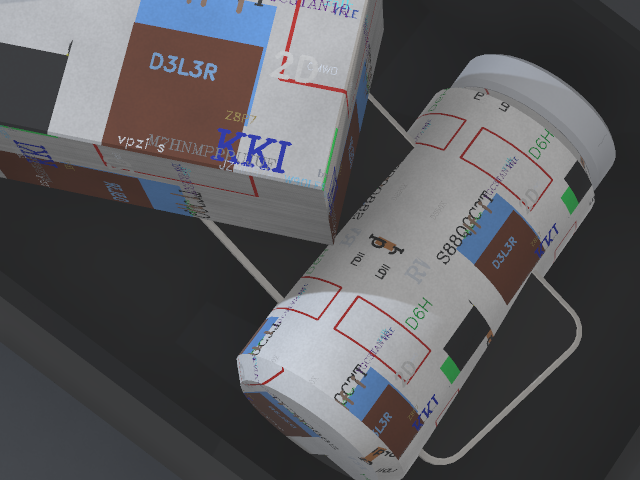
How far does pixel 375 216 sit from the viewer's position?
562mm

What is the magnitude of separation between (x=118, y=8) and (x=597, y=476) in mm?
240

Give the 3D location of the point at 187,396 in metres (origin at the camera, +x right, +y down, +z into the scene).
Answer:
(-0.045, 0.054, 0.593)

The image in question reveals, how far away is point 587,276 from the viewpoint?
2.066 ft

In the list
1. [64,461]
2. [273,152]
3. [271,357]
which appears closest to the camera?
[273,152]

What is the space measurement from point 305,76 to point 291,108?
1.1 centimetres

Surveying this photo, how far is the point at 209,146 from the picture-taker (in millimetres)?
503

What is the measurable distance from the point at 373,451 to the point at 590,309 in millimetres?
125

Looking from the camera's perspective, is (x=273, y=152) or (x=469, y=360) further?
(x=469, y=360)

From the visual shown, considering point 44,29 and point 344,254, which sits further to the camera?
point 344,254

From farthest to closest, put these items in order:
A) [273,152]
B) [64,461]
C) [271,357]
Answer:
[64,461] → [271,357] → [273,152]

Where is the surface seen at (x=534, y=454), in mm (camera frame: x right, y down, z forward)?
(76, 76, 610)

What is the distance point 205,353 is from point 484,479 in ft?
0.351

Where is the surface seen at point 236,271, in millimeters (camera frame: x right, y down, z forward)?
(-29, 11, 606)

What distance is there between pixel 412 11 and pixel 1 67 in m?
0.185

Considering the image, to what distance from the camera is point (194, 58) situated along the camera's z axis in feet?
1.676

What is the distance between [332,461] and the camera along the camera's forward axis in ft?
1.893

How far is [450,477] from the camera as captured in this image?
603 millimetres

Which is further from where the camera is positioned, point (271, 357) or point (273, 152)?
point (271, 357)

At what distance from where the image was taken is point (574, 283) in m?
0.628

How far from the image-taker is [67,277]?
23.43 inches

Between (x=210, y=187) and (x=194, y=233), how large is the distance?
0.085m

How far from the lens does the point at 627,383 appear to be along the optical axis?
62.3 centimetres
